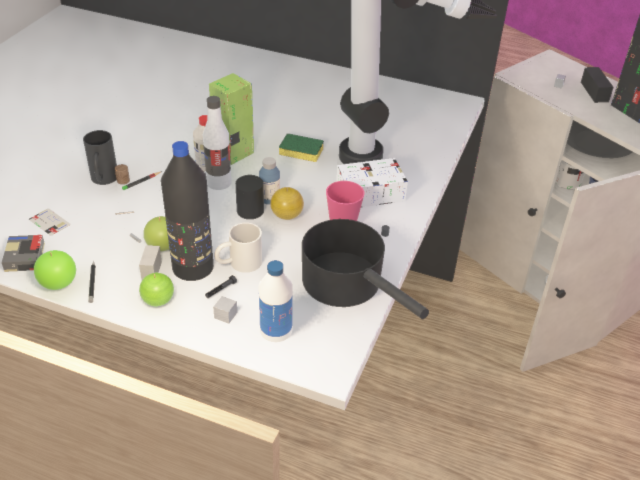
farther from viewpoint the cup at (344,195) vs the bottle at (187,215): the cup
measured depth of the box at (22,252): 1.6 metres
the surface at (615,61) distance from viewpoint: 3.8 metres
